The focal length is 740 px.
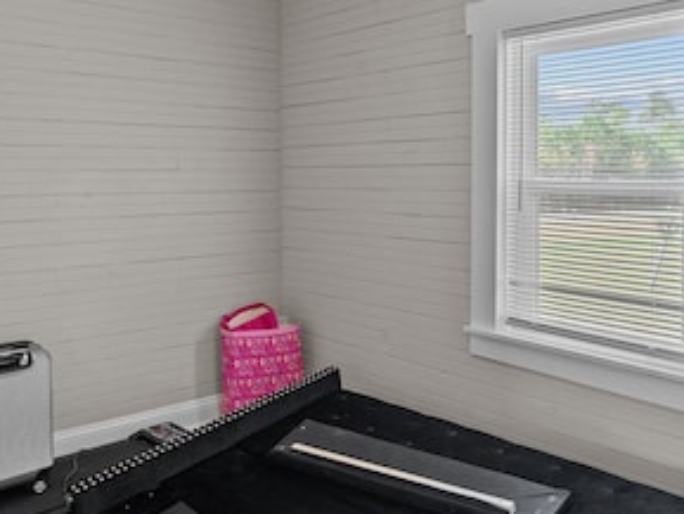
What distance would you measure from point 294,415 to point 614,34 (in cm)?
210

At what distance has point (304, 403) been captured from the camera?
3548mm

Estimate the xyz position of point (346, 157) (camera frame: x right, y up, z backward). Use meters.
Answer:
(0.02, 0.54, -3.94)

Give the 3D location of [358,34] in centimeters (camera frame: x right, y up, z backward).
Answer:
(8, 117, -381)

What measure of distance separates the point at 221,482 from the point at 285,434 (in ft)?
1.45

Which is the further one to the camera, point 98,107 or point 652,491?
point 98,107

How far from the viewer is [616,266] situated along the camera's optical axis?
9.65ft

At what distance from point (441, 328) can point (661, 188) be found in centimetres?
118

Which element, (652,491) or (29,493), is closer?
(652,491)

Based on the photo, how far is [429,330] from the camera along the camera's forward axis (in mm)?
3590

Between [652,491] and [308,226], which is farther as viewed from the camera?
[308,226]

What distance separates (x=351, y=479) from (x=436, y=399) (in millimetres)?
859

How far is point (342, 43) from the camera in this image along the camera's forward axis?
391cm

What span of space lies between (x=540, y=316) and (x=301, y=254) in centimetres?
153

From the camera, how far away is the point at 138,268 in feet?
12.5

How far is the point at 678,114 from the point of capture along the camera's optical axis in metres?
2.71

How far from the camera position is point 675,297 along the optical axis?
277 cm

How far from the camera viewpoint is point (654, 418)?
283 centimetres

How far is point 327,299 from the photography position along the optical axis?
13.5ft

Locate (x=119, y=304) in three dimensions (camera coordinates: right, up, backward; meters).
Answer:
(-1.14, -0.24, -3.76)

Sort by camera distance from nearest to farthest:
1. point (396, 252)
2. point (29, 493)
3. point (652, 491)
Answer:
point (652, 491), point (29, 493), point (396, 252)

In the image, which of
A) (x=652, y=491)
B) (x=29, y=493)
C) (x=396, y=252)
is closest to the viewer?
(x=652, y=491)

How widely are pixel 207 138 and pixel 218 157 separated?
13 cm
